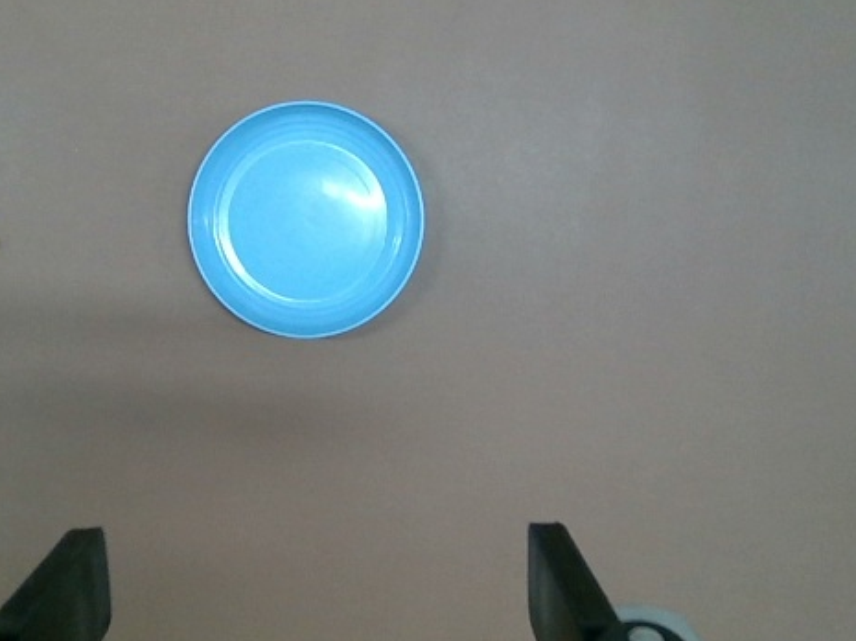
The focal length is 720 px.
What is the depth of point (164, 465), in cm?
63.1
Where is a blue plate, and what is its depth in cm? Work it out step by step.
Pixel: (308, 203)
Endpoints: (305, 102), (305, 337)
Span in the image = 337 - 102 = 235 px
Real span ≈ 19.7 cm
Distance from the camera = focal length * real span / span in the image = 720 * 19.7 / 235 = 60.4 cm
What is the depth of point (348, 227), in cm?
61.3
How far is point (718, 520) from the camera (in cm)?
63.6
